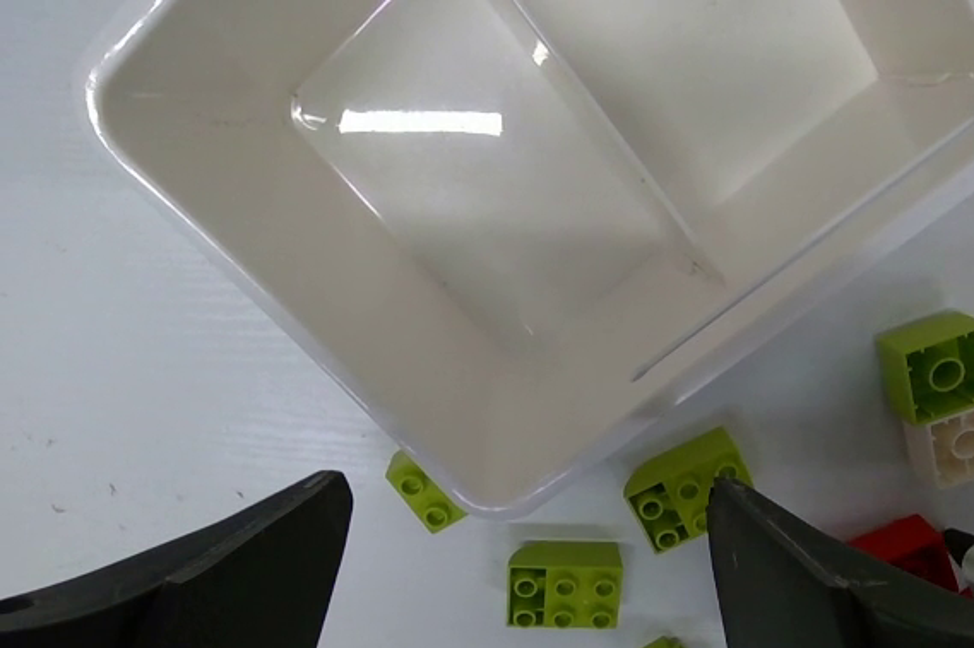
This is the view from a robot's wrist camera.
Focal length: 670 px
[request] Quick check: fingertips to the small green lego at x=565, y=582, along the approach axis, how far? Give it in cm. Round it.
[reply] Around 4 centimeters.
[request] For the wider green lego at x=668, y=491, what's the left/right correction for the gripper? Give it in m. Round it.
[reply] Right: 0.05 meters.
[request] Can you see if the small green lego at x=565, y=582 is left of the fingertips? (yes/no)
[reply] No.
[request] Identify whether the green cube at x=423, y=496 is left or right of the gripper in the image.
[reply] Left.
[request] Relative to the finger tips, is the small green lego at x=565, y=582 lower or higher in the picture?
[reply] Lower.
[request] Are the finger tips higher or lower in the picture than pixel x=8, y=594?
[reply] Higher.
